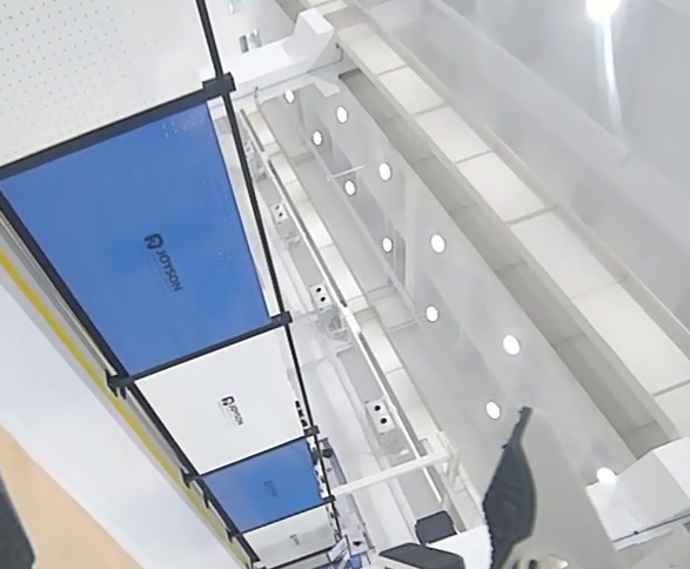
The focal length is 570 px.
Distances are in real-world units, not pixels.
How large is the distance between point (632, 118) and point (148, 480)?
555.3 cm

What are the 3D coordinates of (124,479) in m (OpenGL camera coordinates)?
(-1.116, -0.985, -2.641)

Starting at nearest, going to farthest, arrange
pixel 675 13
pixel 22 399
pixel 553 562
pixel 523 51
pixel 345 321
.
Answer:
pixel 553 562 < pixel 22 399 < pixel 675 13 < pixel 523 51 < pixel 345 321

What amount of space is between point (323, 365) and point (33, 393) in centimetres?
621.9

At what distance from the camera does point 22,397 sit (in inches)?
75.43

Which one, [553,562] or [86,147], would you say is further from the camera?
[86,147]

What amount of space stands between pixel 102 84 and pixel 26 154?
42.3 cm

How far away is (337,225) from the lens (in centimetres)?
926.6

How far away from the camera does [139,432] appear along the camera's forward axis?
10.543ft

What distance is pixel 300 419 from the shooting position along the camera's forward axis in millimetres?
3909

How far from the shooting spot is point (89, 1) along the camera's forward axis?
1919mm

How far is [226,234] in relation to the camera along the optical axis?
2700 millimetres

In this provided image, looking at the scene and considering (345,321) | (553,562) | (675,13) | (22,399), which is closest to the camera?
(553,562)

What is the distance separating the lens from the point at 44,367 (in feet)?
7.316

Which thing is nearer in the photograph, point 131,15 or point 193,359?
point 131,15

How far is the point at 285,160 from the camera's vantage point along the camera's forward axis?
30.100ft

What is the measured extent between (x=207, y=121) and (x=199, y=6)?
0.413m

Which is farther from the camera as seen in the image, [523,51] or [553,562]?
[523,51]

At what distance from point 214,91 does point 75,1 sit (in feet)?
1.888

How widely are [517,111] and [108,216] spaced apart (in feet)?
19.374

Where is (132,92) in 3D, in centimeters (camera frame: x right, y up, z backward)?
(-80.1, 73.4, -215.5)

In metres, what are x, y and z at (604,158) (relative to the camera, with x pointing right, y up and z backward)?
(2.585, 1.239, -6.470)

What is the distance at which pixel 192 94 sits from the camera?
7.370ft
